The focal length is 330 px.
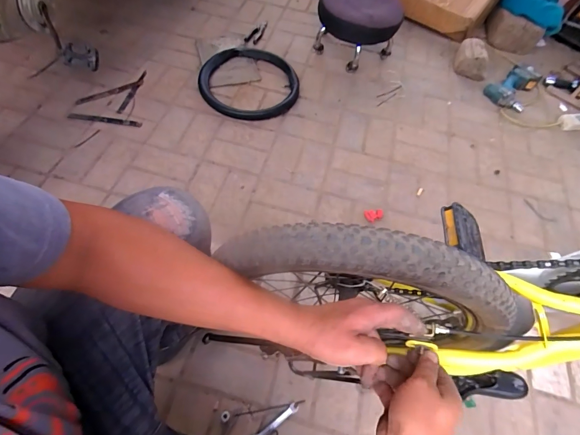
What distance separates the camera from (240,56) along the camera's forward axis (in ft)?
4.184

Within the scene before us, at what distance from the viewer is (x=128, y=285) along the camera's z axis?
0.312m

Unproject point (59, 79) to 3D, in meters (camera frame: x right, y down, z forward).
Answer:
(-0.812, -0.487, 1.156)

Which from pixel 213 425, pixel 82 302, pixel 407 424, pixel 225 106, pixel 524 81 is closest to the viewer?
pixel 407 424

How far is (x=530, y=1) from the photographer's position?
4.399 feet

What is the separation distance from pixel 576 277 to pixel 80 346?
0.571 metres

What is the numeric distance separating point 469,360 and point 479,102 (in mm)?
1204

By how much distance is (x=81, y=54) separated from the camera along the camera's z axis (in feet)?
3.510

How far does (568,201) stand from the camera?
1041 mm

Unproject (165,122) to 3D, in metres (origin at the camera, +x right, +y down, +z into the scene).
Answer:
(-0.412, -0.317, 1.085)

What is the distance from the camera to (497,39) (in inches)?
55.87

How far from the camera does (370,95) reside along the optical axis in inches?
49.29

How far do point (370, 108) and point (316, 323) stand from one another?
105.6 centimetres

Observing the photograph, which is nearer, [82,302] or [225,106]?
[82,302]

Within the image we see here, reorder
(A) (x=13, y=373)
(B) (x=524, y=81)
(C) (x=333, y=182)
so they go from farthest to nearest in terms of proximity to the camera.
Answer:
(B) (x=524, y=81)
(C) (x=333, y=182)
(A) (x=13, y=373)

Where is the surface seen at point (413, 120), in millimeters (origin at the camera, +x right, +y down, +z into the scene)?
(463, -364, 1210)

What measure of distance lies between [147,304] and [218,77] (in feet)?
3.601

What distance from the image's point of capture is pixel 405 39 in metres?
1.417

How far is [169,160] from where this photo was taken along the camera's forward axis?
101.8cm

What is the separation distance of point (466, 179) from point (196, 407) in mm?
995

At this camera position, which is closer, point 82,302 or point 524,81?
point 82,302

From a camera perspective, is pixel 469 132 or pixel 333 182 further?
pixel 469 132

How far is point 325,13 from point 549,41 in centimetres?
112.4
